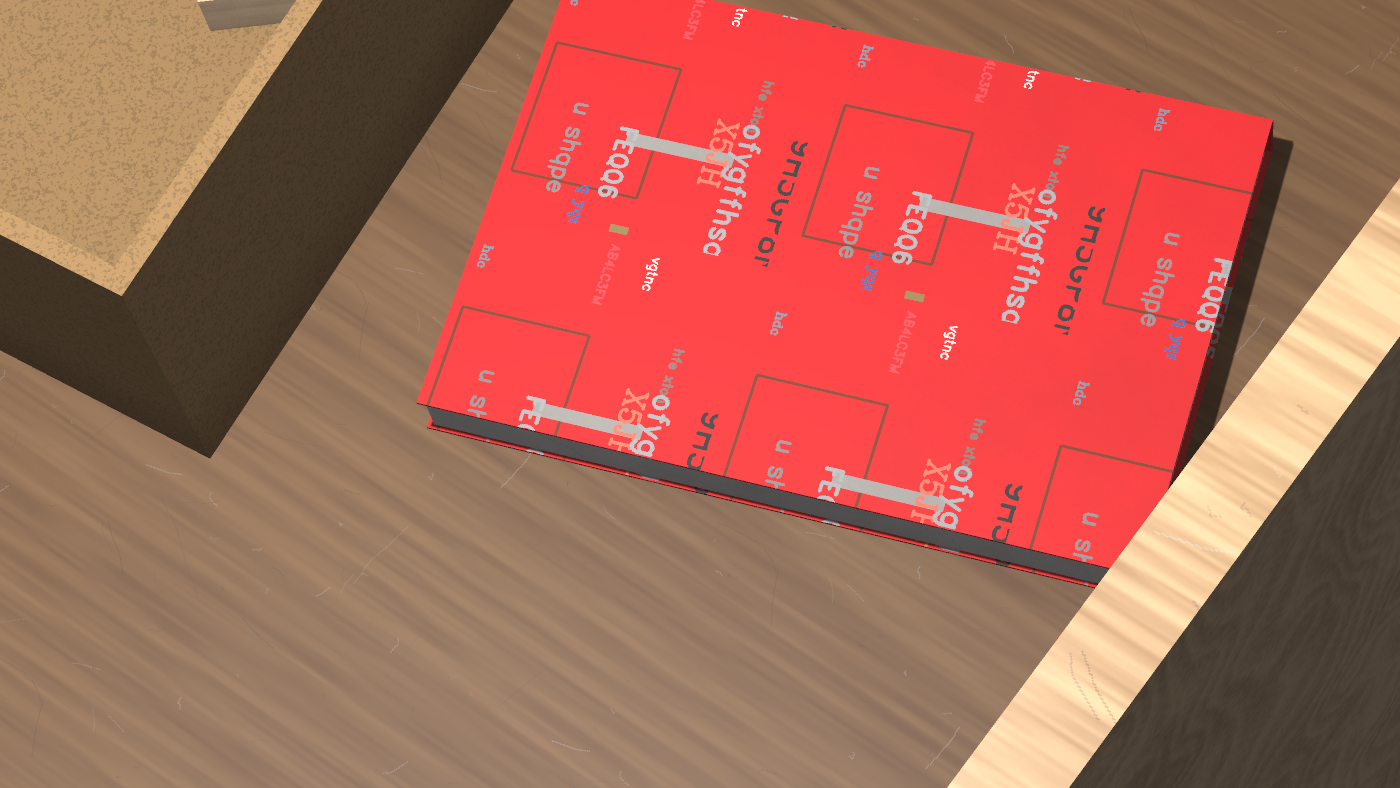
Prompt: What's the distance from my viewpoint to the book @ x=852, y=280? Roughly is fine.
Response: 1.4m

Prompt: What's the distance from my viewpoint to pixel x=290, y=79? Roughly is fine.
Response: 1.3m

Prompt: What's the distance from my viewpoint to pixel x=1289, y=426? Roughly is fine.
Response: 0.9m

Prompt: What's the distance from my viewpoint to pixel x=61, y=637? Roughly is fine.
Response: 1.4m

Prompt: What's the distance from my viewpoint to pixel x=963, y=421? Roughly is fine.
Response: 1.3m

Prompt: What's the distance from my viewpoint to pixel x=1211, y=69? Roughly is fine.
Response: 1.4m

Prompt: Compute the depth of pixel x=914, y=245 in camera coordinates. Roughly is fine.
Response: 1.4m

Prompt: I want to know how far pixel x=290, y=79 is from pixel x=838, y=348. Roughly is fine.
Response: 0.2m

